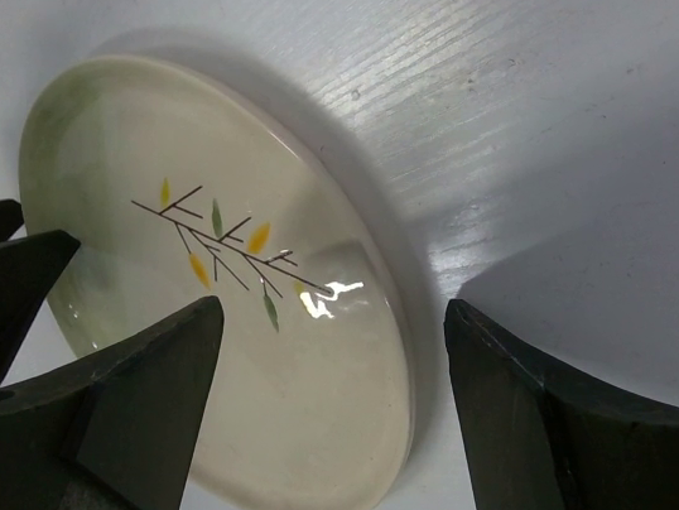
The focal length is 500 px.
closer: the spot at pixel column 376, row 323 or the spot at pixel column 319, row 43 - The spot at pixel column 319, row 43
range to the spot at pixel column 186, row 47 - 0.162 m
true distance the spot at pixel column 292, row 455 to the spot at pixel column 610, row 273 - 0.163 m
camera depth of the spot at pixel column 610, row 273 - 0.121 m
camera depth of the spot at pixel column 667, row 19 - 0.096 m
lens-to-spot at pixel column 573, row 219 distance - 0.120 m
